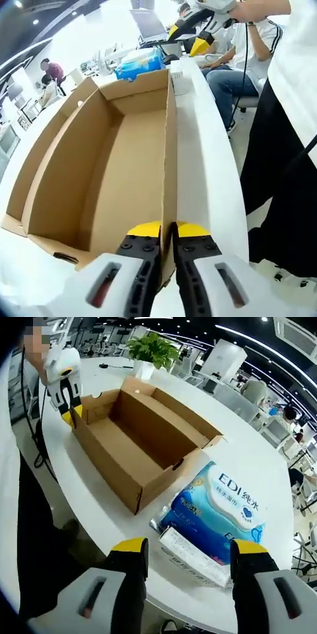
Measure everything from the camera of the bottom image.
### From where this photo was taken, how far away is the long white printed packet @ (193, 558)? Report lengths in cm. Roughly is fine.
16cm.

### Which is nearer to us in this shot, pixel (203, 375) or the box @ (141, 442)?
The box @ (141, 442).

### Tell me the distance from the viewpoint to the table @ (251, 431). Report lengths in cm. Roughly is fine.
79cm.

